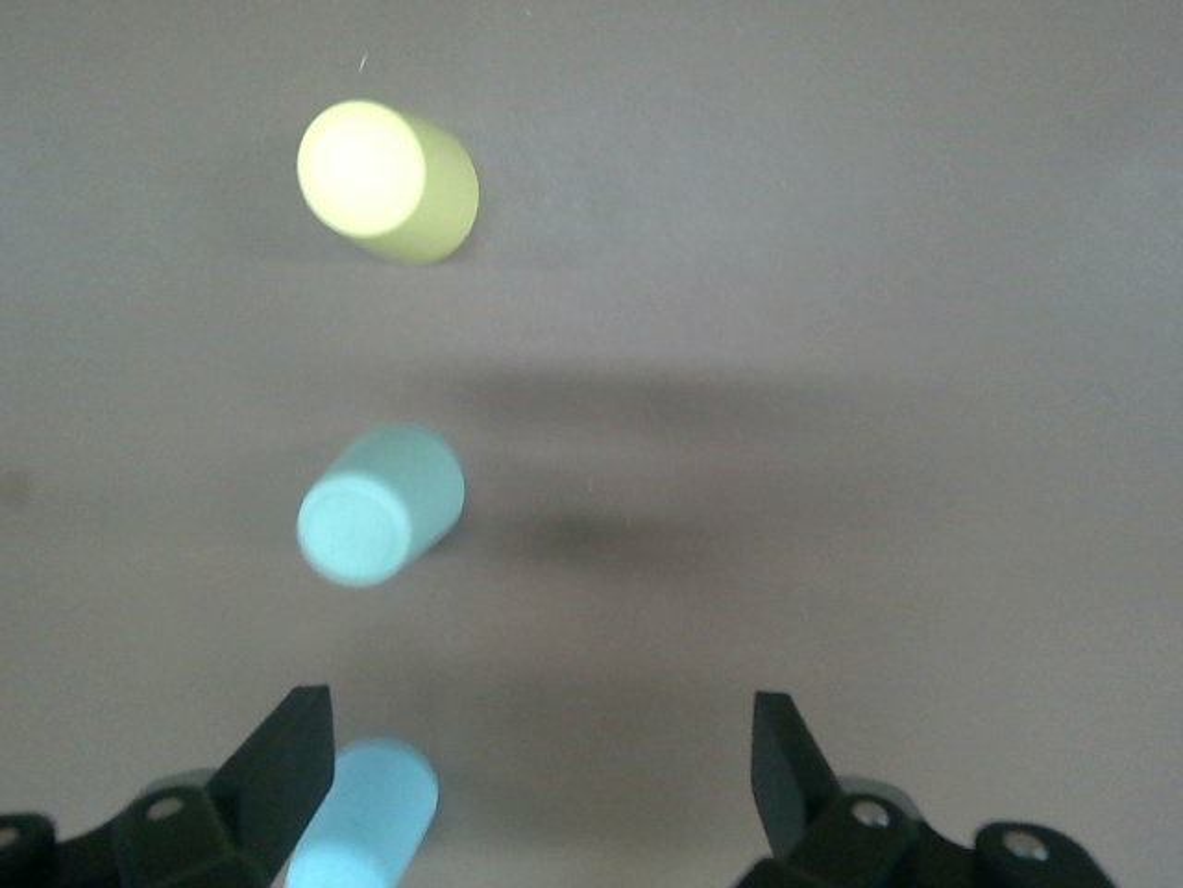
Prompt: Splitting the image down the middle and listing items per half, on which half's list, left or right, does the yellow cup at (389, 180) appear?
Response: Left

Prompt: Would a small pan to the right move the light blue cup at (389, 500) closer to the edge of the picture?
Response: Yes

